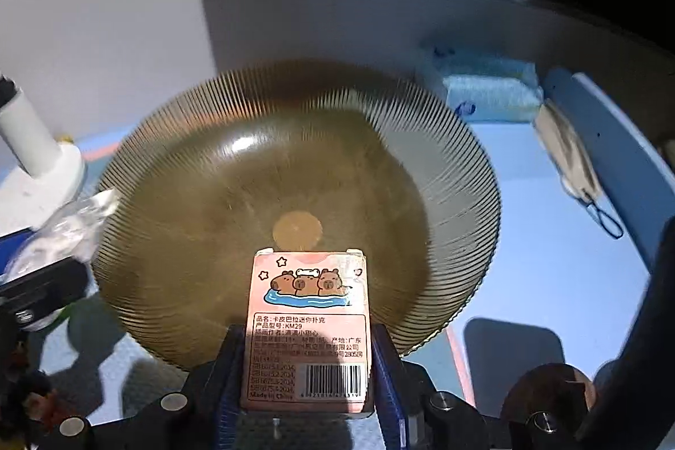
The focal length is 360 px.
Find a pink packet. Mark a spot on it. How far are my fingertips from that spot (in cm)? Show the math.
Where the fingertips would meet: pixel (305, 339), depth ~ 12.9 cm
Pink packet: pixel (307, 322), depth ~ 11.4 cm
Ahead = object depth - fingertip depth = 11.4 - 12.9 = -1.5 cm
Right of the fingertips ~ 0.1 cm
Down from the fingertips ~ -1.0 cm
Distance = sqrt(ahead**2 + right**2 + down**2) = sqrt((-1.5)**2 + 0.1**2 + (-1.0)**2) = 1.8 cm
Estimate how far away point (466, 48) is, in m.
0.35
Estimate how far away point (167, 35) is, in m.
0.31
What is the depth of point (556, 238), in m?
0.27
